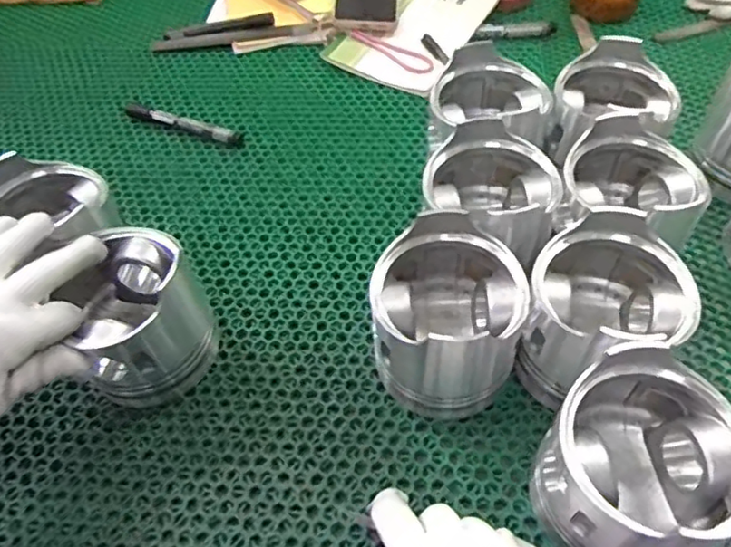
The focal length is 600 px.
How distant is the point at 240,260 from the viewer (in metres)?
0.534

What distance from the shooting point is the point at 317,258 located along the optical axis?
53.1 cm

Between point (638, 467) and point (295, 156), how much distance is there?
41.8 centimetres

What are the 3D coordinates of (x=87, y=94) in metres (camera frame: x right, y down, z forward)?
(-0.316, -0.203, 0.682)

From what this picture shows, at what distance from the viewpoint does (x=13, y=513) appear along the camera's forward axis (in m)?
0.408

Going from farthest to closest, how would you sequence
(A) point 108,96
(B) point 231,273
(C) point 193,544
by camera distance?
(A) point 108,96 → (B) point 231,273 → (C) point 193,544

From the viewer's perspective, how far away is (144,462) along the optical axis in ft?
1.401

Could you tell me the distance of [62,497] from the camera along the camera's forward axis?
414 mm

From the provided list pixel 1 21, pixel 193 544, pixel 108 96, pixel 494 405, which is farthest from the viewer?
pixel 1 21

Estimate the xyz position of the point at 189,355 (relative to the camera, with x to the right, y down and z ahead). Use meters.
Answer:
(-0.128, 0.060, 0.437)

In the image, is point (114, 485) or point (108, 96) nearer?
point (114, 485)

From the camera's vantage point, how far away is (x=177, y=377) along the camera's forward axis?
0.441 m

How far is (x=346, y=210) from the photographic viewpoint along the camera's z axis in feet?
1.851

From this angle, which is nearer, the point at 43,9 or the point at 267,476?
the point at 267,476

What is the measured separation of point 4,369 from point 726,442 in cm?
41.5

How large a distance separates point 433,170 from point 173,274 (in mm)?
209

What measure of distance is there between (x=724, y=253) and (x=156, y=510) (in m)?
0.502

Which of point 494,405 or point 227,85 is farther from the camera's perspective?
point 227,85

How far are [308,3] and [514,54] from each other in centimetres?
25.6

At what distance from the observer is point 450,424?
43.2cm

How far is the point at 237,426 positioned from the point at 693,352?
348 millimetres

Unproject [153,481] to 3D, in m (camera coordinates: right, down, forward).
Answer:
(-0.148, 0.145, 0.419)

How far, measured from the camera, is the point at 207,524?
1.312 ft
